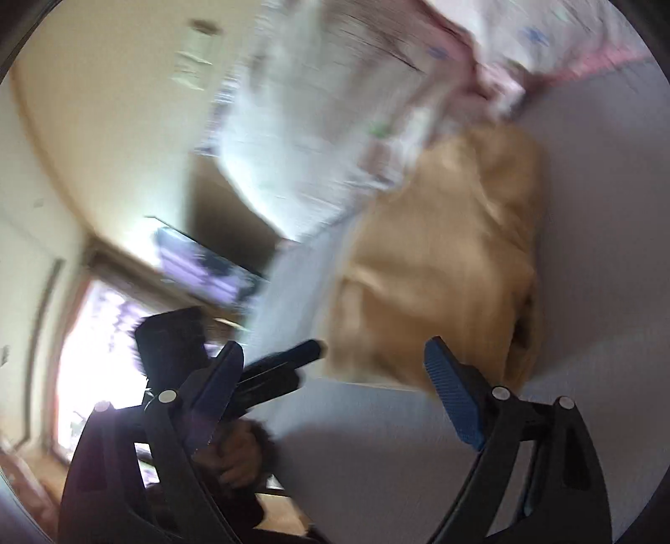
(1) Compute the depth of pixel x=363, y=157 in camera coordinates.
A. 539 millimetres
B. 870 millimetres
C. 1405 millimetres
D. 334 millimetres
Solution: D. 334 millimetres
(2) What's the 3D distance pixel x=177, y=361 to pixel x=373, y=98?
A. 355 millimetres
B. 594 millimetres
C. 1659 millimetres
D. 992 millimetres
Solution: A. 355 millimetres
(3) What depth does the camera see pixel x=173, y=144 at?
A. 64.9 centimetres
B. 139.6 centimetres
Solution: A. 64.9 centimetres
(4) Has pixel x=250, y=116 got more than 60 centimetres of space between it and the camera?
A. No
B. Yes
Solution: A. No
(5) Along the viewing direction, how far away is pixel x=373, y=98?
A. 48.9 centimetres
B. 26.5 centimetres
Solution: B. 26.5 centimetres
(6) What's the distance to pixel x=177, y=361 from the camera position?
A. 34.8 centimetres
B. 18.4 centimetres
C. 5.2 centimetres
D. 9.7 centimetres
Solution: B. 18.4 centimetres
